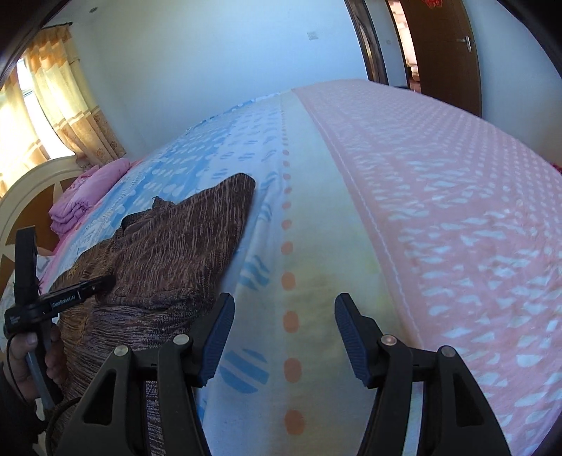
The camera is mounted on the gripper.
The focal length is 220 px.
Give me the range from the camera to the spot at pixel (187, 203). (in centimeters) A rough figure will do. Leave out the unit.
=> 24
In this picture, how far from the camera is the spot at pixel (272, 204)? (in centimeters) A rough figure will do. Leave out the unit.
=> 21
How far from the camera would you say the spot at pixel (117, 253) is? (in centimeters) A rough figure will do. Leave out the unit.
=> 25
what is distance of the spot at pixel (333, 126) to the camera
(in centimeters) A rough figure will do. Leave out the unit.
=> 32
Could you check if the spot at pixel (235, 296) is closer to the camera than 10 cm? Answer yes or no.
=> No
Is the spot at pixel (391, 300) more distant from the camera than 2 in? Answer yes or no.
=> Yes
